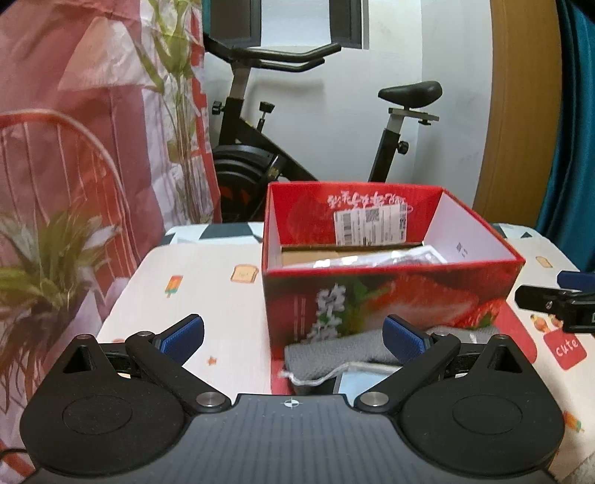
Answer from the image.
Query: Please identify which of the spot at pixel (277, 334) and the spot at pixel (409, 79) is nearest the camera.
Result: The spot at pixel (277, 334)
Query: What's the distance between the spot at pixel (333, 377) and the spot at pixel (277, 334)?
Result: Around 7.3 centimetres
Query: How far from the camera would you say the spot at pixel (333, 377) is?
Result: Around 24.1 centimetres
Query: distance camera the spot at pixel (401, 374)
Result: Around 7.0 centimetres
Query: Estimate the true distance between the spot at pixel (125, 192) and the spot at pixel (504, 169).
Result: Around 98.5 centimetres
Query: Tell me how far into the scene the spot at pixel (289, 144) sits, measured from the camera.
Result: Around 120.2 centimetres
Query: Find out if the spot at pixel (504, 169) is farther than 50 centimetres from the camera
Return a boolean.
Result: True
